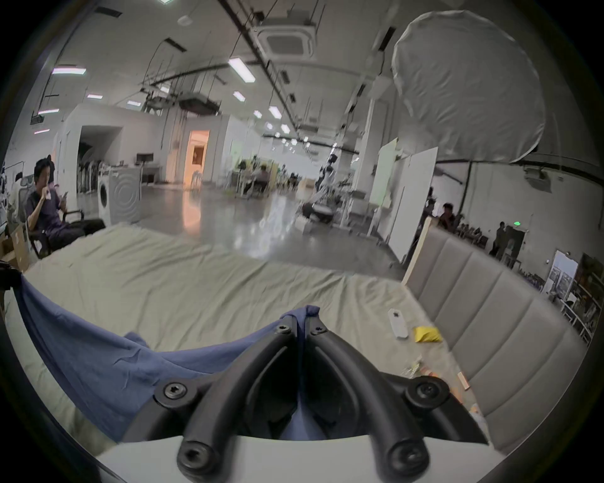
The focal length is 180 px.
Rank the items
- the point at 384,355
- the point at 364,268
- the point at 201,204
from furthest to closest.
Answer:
the point at 201,204 > the point at 364,268 > the point at 384,355

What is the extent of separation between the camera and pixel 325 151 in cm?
649.7

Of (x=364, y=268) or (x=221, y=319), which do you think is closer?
(x=221, y=319)

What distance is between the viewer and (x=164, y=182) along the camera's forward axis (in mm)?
5269

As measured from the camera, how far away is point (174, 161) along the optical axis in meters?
5.376

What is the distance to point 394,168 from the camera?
3450 millimetres

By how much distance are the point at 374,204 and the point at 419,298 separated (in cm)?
328.6

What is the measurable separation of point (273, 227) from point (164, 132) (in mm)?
6210

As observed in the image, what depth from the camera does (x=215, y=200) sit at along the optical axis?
4582mm

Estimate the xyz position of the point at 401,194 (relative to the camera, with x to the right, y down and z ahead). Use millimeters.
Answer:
(1783, -845, 2827)

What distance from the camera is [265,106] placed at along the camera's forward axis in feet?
17.836

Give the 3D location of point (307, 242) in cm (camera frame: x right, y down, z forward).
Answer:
(9.2, 0.9, 303.2)

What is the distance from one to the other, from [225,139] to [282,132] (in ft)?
7.422

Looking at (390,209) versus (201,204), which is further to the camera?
(201,204)

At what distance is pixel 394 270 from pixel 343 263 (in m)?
0.928

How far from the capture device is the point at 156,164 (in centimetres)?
482.1

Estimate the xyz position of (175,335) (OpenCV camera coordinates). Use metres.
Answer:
(-0.358, 0.267, 0.375)

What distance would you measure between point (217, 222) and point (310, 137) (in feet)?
18.122

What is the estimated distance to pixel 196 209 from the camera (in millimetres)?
3481

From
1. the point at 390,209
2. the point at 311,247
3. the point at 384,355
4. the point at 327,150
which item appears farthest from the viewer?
the point at 327,150

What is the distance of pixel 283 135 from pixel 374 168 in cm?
388.9

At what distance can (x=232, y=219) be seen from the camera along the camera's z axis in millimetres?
3303

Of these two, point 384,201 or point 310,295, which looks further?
point 384,201
